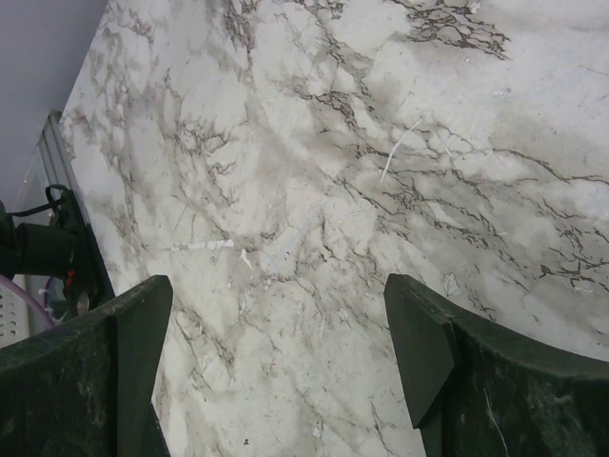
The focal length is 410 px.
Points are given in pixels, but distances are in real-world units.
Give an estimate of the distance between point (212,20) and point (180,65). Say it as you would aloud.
fifty-seven millimetres
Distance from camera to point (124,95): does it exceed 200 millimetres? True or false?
true
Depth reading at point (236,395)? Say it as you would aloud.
three hundred millimetres
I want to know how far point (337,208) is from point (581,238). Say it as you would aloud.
one hundred thirty-one millimetres
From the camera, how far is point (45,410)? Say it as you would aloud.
seventy-one millimetres
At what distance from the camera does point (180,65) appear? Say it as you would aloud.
four hundred fifteen millimetres
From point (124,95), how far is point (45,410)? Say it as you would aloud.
four hundred ninety-eight millimetres
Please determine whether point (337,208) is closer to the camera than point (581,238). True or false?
false
